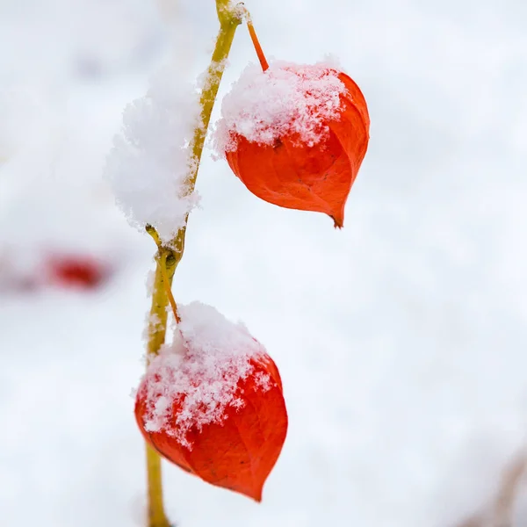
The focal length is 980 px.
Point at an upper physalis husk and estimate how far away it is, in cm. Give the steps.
Pixel: (295, 133)
Opposite edges: (251, 28), (342, 223)
Apparent span = √((342 - 251)² + (223 - 28)²) = 215 px
Actual span ≈ 5.6 cm
Distance from the camera = focal length × actual span / apparent span = 980 × 5.6 / 215 = 25.5 cm
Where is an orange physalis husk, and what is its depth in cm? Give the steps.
Pixel: (228, 437)
Opposite edges: (153, 446), (286, 420)
Apparent span = √((286 - 153)² + (446 - 420)²) = 136 px
Actual span ≈ 3.8 cm
Distance from the camera = focal length × actual span / apparent span = 980 × 3.8 / 136 = 27.4 cm
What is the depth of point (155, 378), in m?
0.285
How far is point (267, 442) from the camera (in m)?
0.279
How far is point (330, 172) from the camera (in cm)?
25.2
